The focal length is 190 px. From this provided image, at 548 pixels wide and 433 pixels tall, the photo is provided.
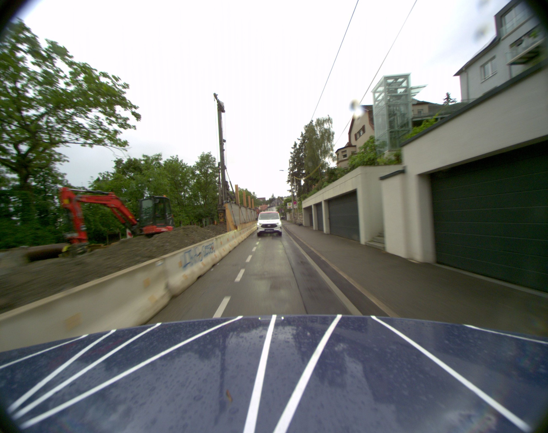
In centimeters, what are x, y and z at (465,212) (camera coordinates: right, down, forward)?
(388, -13, 392)

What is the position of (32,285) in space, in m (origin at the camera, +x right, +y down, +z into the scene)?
(-3.54, 0.97, 2.80)

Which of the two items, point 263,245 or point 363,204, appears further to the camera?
point 263,245

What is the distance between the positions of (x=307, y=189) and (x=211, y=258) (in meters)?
37.6

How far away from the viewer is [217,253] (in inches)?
287

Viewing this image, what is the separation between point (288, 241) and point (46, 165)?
15.0 metres

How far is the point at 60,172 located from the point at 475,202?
2188 cm

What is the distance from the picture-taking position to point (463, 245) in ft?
13.2

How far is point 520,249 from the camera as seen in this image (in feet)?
10.2

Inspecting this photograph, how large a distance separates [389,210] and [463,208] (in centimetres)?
181

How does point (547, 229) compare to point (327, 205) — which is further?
point (327, 205)

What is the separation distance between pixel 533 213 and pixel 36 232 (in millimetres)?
18281

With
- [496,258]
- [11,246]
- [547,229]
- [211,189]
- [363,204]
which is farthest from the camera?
[211,189]

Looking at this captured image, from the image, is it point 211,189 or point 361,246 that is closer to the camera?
point 361,246

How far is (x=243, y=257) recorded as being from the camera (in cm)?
785

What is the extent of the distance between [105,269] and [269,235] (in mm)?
12709

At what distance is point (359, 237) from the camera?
25.8 ft

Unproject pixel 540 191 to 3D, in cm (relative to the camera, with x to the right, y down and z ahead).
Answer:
(392, -40, 284)

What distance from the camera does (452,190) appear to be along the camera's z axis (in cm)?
415

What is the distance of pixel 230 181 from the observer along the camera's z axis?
34.8m

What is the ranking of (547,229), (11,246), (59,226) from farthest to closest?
1. (59,226)
2. (11,246)
3. (547,229)

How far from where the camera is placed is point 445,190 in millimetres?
4352

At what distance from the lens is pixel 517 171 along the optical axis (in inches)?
120
